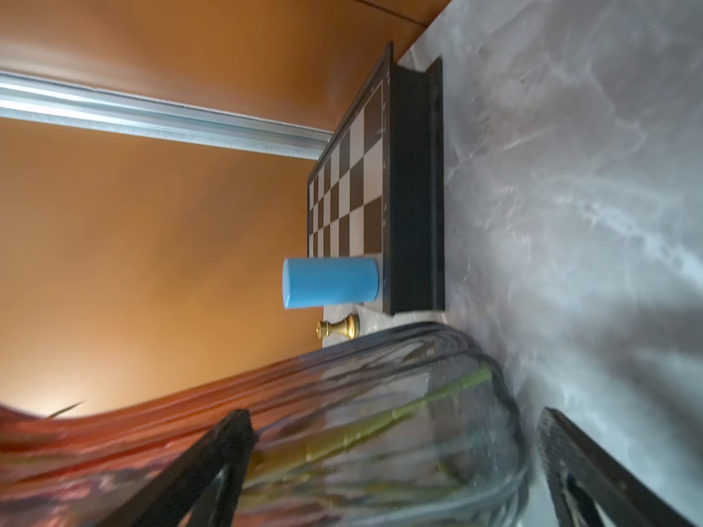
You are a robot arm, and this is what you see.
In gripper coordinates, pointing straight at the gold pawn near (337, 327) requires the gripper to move down.
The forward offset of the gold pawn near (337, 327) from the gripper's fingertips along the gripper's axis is 21.3 cm.
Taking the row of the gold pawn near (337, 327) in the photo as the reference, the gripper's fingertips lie below it.
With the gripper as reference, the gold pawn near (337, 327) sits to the left.
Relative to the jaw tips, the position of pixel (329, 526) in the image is lower.
